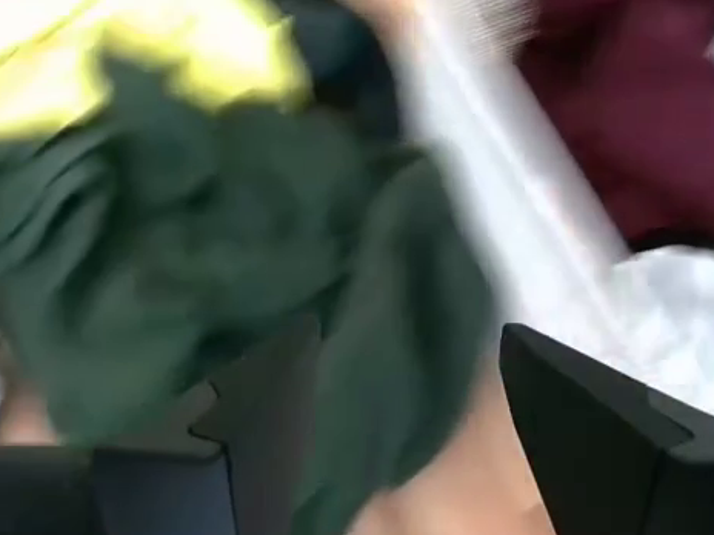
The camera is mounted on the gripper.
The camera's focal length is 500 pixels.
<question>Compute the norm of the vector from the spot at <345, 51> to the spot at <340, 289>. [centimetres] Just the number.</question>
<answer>14.2</answer>
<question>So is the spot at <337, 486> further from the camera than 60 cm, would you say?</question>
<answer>no</answer>
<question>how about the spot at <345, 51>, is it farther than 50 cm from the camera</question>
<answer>no</answer>
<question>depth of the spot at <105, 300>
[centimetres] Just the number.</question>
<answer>25.1</answer>
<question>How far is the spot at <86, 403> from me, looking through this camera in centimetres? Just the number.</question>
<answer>24.2</answer>
